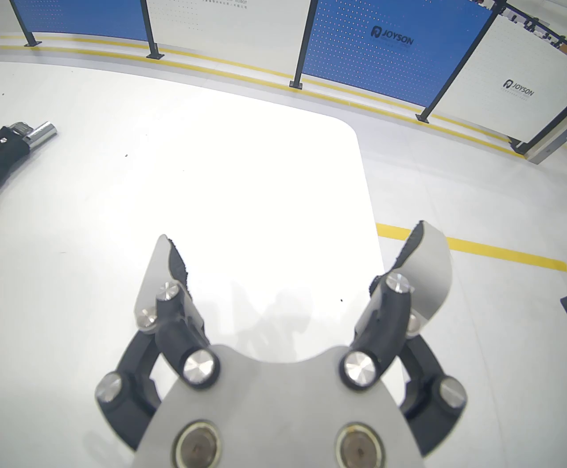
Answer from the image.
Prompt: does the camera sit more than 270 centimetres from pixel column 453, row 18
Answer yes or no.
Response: no

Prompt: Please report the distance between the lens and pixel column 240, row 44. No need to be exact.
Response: 202 centimetres

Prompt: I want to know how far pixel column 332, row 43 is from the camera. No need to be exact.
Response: 191 centimetres

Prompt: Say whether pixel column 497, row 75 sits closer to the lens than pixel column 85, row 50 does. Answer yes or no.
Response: yes

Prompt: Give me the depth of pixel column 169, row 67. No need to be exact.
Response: 204 centimetres

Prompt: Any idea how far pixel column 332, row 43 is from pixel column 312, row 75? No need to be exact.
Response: 33 centimetres

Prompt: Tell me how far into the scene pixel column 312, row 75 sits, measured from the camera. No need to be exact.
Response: 217 centimetres

